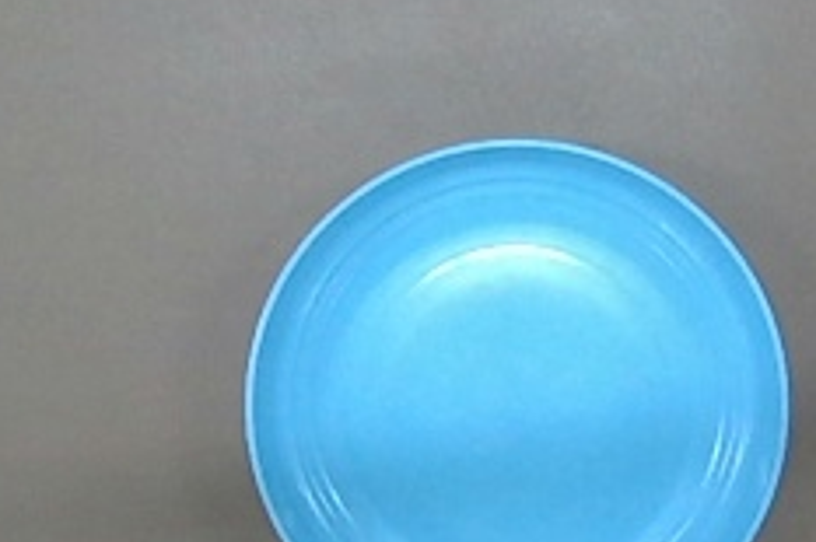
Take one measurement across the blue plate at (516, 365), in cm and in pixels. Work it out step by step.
Physical span ≈ 19.7 cm
Edge pixels: (246, 407), (786, 407)
Span in pixels = 786 - 246 = 540 px
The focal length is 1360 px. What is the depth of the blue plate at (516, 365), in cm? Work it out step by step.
Distance from the camera = focal length · physical span / span in pixels = 1360 · 19.7 / 540 = 49.6 cm
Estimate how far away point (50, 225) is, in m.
0.51
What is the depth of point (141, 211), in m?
0.51
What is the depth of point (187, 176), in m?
0.51
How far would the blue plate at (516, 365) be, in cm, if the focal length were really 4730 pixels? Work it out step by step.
Distance from the camera = focal length · physical span / span in pixels = 4730 · 19.7 / 540 = 172.6 cm
